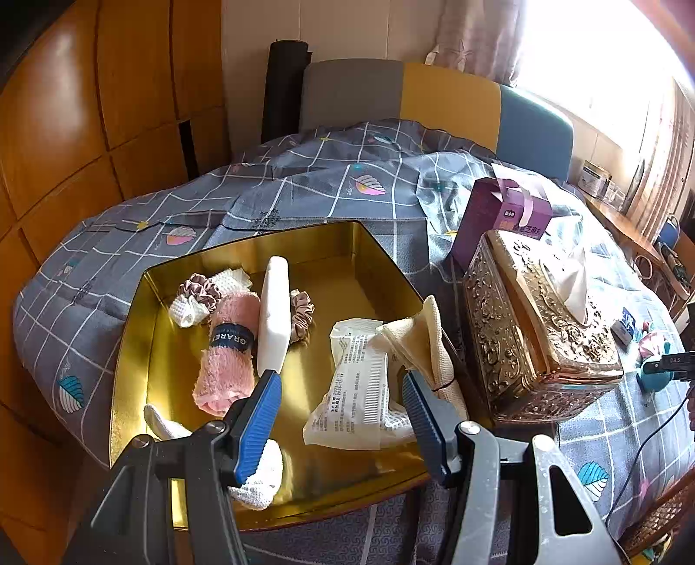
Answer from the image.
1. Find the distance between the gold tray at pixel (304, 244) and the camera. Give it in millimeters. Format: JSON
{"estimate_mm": 315}
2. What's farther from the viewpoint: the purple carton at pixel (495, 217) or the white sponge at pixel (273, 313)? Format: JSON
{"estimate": "purple carton"}
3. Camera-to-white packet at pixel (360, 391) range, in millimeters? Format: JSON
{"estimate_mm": 176}
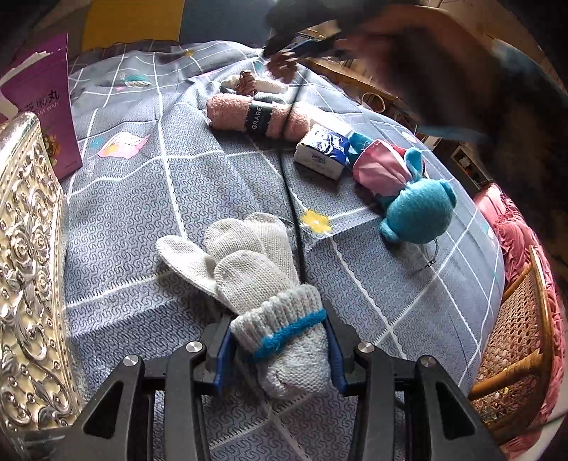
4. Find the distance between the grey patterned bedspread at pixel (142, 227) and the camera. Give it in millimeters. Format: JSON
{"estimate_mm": 129}
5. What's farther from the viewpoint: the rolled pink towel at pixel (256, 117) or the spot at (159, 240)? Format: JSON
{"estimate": "rolled pink towel at pixel (256, 117)"}
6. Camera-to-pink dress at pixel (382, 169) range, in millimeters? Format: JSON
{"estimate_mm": 196}
